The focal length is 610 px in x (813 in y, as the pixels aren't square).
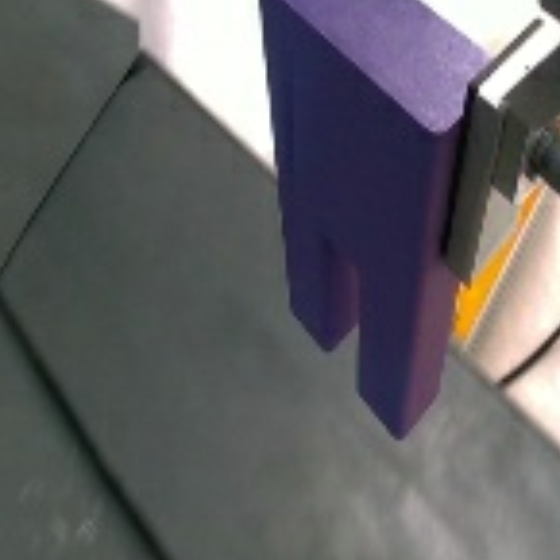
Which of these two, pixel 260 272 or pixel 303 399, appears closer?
pixel 303 399

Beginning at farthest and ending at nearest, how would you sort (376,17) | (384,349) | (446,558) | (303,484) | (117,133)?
1. (117,133)
2. (303,484)
3. (446,558)
4. (384,349)
5. (376,17)

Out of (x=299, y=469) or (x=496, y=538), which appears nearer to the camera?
(x=496, y=538)

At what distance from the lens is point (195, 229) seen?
0.46 meters

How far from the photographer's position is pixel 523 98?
0.10 m

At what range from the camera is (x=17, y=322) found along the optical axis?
436mm

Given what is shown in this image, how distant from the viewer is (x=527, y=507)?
0.34 metres

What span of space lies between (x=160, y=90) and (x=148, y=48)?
0.15 metres

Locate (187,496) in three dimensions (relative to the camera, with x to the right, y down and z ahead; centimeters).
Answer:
(-5.3, 9.4, 36.0)

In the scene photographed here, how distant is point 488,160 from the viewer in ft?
0.34

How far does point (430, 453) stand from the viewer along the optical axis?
0.36m

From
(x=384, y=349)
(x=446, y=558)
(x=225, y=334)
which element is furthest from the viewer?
(x=225, y=334)

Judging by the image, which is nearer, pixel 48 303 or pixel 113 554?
pixel 113 554

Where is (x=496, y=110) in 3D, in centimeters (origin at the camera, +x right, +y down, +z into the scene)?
(3.5, -2.1, 9.6)

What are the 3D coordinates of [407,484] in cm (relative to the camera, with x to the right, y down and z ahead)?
(7.5, 9.0, 35.2)

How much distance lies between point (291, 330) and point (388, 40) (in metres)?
0.30

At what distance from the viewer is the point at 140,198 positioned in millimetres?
484

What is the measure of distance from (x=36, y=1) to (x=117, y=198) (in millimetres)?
138

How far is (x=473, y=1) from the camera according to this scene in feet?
1.63

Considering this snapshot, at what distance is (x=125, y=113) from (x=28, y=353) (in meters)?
0.19

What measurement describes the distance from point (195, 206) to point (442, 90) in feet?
1.25

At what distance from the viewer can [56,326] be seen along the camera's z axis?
430 mm

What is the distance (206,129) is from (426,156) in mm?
430
